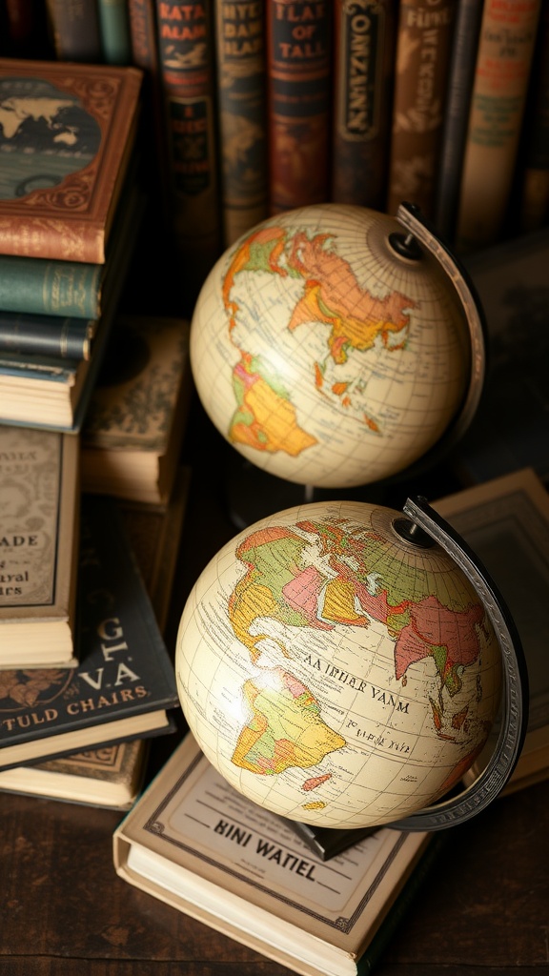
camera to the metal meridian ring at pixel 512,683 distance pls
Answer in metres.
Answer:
0.673 metres.
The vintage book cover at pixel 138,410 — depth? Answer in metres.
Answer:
It's roughly 0.871 metres from the lens.
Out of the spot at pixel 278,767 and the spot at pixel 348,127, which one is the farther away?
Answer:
The spot at pixel 348,127 is deeper.
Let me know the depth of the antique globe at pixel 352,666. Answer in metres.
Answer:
The depth is 0.659 metres.
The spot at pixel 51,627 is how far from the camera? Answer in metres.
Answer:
0.750 metres from the camera.
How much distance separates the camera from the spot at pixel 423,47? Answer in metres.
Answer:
The spot at pixel 423,47 sits about 0.857 metres away.
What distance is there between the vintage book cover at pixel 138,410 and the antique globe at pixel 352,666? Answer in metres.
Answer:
Roughly 0.268 metres in a straight line.
